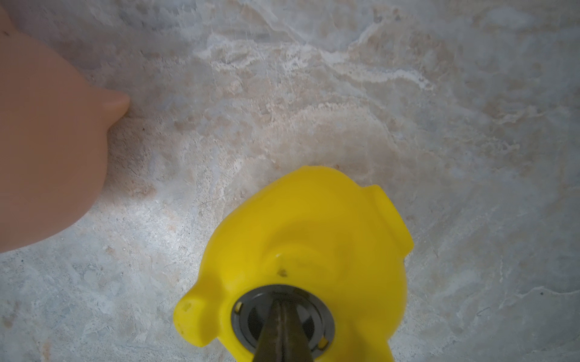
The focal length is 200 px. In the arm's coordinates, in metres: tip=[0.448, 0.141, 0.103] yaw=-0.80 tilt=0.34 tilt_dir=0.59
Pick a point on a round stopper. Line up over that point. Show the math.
Round stopper: pixel (247, 319)
Spot straight below the gripper: (275, 237)
Offset right in the picture ≈ -0.015 m
Offset up in the picture ≈ -0.004 m
Picture right, in the arm's axes = (cos(yaw), sin(yaw)) = (cos(-0.80), sin(-0.80)) = (0.697, -0.717)
Picture up, in the arm's axes = (-sin(yaw), cos(yaw)) = (0.717, 0.697)
Move = offset right × picture right + offset up × picture up = -0.015 × (0.697, -0.717) + (-0.004) × (0.717, 0.697) = (-0.013, 0.008) m
New position = tip + move = (0.448, 0.141) + (-0.013, 0.008) = (0.435, 0.149) m
Distance to move = √((-0.013)² + 0.008²) = 0.015 m
Already lined up (within 0.02 m)? 0.015 < 0.02, so yes
